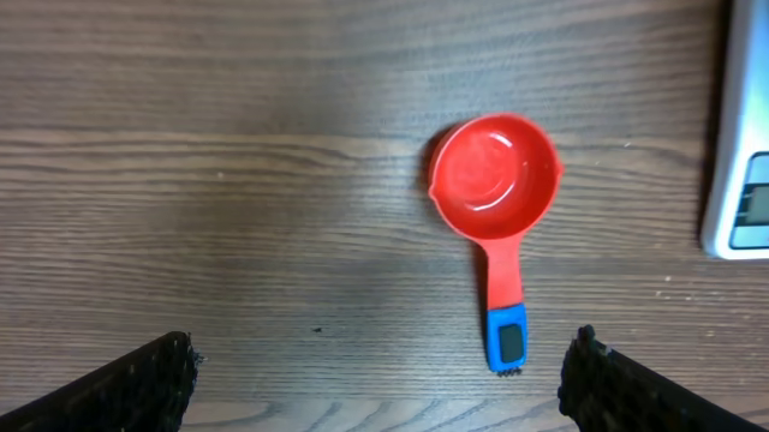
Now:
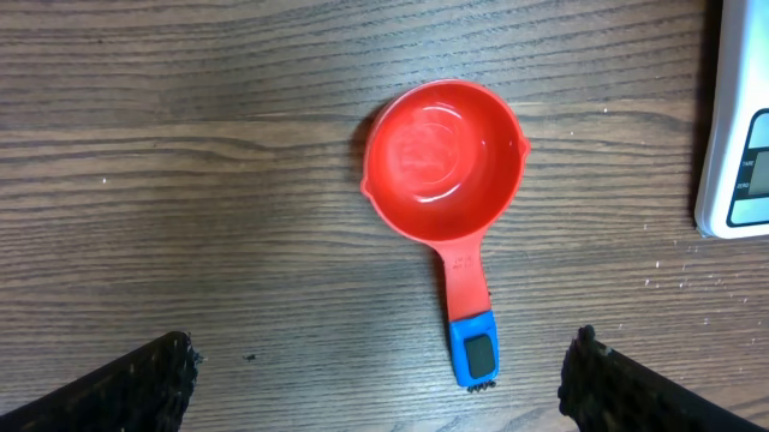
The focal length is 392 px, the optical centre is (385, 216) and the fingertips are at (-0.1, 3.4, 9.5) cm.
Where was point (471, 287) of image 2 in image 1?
[509, 281]
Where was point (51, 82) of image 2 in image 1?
[190, 96]
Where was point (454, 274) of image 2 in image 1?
[496, 268]
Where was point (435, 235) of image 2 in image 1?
[482, 235]
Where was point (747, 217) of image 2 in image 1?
[747, 242]
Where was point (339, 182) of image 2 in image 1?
[404, 188]
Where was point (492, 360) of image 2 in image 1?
[521, 348]
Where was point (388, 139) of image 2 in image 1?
[449, 156]
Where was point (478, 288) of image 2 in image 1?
[514, 283]
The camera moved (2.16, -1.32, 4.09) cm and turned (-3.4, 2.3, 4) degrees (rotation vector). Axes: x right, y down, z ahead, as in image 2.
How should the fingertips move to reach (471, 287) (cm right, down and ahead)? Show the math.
In image 1: (509, 281)
Lens distortion: small
Corrected for the turn = (509, 281) rotated by (3.4, -2.3, -4) degrees = (494, 249)
Shift in y = 249 - 287 = -38 px
Pixels from centre = 249 - 216 = 33 px
Depth = (focal length * move down - pixels from centre * move ahead) / shift = (392 * (-1.32) - 33 * 4.09) / (-38) = (-517.44 - 134.97) / (-38) = -652.41 / (-38) = 17.2 cm
Right of the camera = (x - centre x) * depth / focal length = (471 - 385) * 17.2 / 392 = 3.8 cm
Down from the camera = (y - centre y) * depth / focal length = (287 - 216) * 17.2 / 392 = 3.1 cm
Offset = (right, down, depth) - fingertips = (3.8, 3.1, 17.2) - (-0.1, 3.4, 9.5) = (3.9, -0.3, 7.7) cm
Between the fingers? no
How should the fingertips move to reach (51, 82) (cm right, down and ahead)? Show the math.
In image 1: (190, 96)
Lens distortion: small
Corrected for the turn = (190, 96) rotated by (3.4, -2.3, -4) degrees = (157, 82)
Shift in x = 157 - 51 = 106 px
Pixels from centre = 157 - 385 = -228 px
Depth = (focal length * move right - pixels from centre * move ahead) / shift = (392 * 2.16 - (-228) * 4.09) / 106 = (846.72 - (-932.52)) / 106 = 1779.24 / 106 = 16.8 cm
Right of the camera ~ -14.5 cm
Down from the camera ~ -5.9 cm
Offset = (right, down, depth) - fingertips = (-14.5, -5.9, 16.8) - (-0.1, 3.4, 9.5) = (-14.4, -9.3, 7.3) cm
Between the fingers? no
